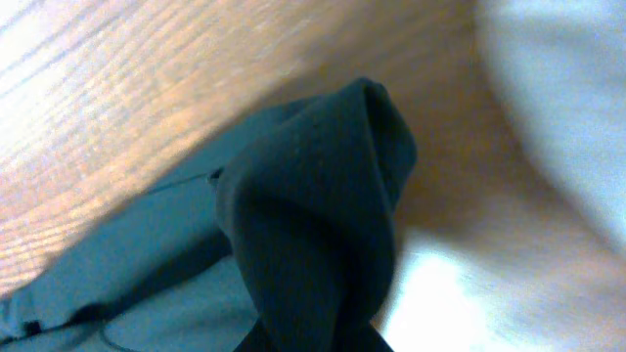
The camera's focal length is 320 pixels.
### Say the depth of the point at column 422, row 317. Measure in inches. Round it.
4

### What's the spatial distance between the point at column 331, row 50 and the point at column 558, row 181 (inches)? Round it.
3

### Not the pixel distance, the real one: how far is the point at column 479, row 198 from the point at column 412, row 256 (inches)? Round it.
1

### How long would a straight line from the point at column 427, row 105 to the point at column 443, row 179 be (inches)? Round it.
1

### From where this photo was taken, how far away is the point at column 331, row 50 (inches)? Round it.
4

